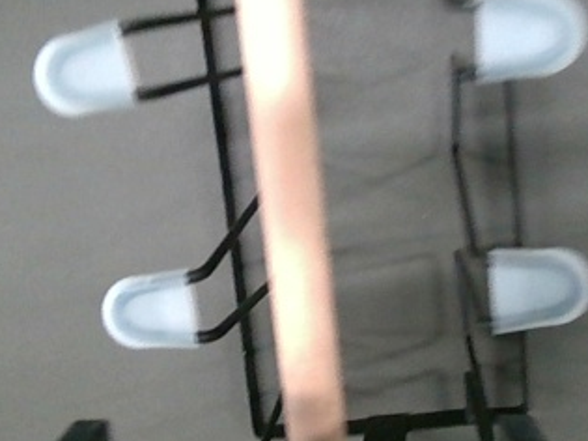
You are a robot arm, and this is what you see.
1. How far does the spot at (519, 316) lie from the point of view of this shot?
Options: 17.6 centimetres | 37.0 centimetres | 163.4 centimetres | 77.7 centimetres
17.6 centimetres
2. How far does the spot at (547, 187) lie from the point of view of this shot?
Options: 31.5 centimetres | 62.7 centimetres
31.5 centimetres
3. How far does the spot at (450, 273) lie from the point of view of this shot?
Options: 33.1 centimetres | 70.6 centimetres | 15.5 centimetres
33.1 centimetres
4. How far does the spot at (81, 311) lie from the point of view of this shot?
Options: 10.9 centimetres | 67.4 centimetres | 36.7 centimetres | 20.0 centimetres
36.7 centimetres
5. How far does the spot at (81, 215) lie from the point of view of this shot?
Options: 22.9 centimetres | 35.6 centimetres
35.6 centimetres
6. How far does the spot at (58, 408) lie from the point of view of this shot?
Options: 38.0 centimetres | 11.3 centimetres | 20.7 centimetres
38.0 centimetres
